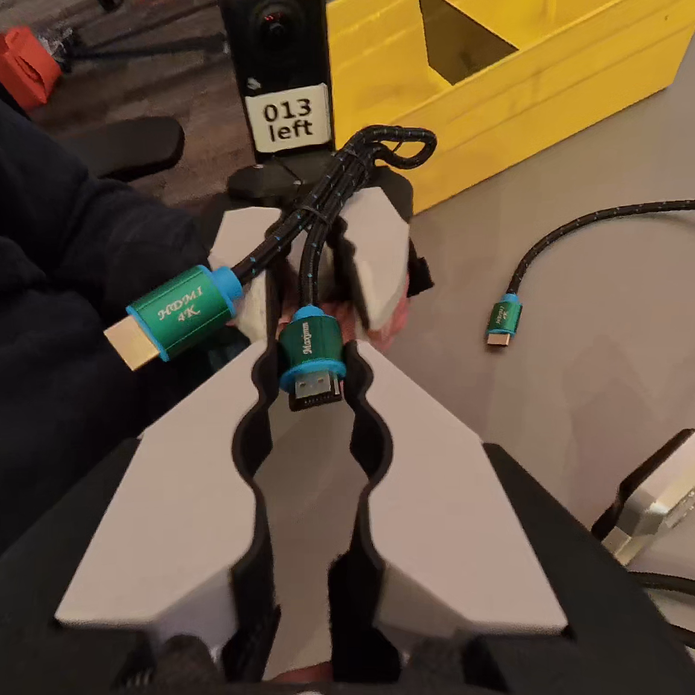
What depth does the camera see the spot at pixel (x=73, y=52) at?
2847 mm

Which object, the spot at pixel (x=651, y=624) or the spot at pixel (x=653, y=434), has more distance to the camera?
The spot at pixel (x=653, y=434)

Report the point-to-point distance between the spot at pixel (x=151, y=420) and the spot at pixel (x=651, y=624).
356 mm

Which is closer to the camera if you compare the spot at pixel (x=678, y=110) and the spot at pixel (x=330, y=348)?
The spot at pixel (x=330, y=348)

How far away from the viewer does the spot at pixel (x=151, y=420) sit?
362 mm

Work out how far the spot at pixel (x=296, y=568) is from the camera's viewpoint.
298 mm

For the log: distance between the spot at pixel (x=653, y=434) and the spot at pixel (x=73, y=52)?
3550 mm

